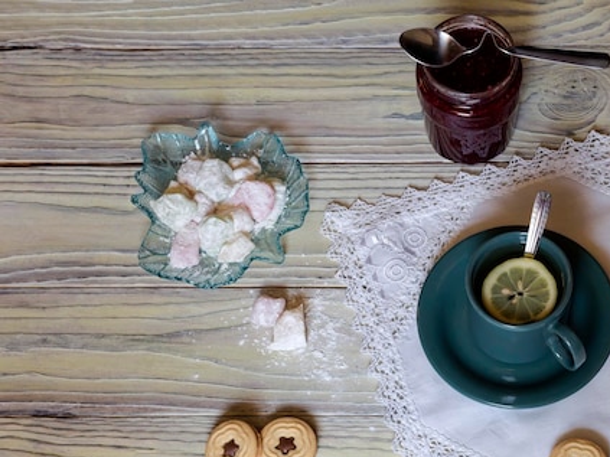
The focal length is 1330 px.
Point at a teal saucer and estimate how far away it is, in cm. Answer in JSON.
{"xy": [495, 371], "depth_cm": 95.6}
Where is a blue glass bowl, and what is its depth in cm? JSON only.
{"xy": [211, 146], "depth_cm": 104.7}
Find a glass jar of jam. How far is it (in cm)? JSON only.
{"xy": [472, 94], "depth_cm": 96.7}
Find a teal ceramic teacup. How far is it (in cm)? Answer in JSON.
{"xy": [531, 333], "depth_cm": 91.4}
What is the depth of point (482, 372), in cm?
95.8
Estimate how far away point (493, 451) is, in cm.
96.1
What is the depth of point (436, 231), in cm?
102.8
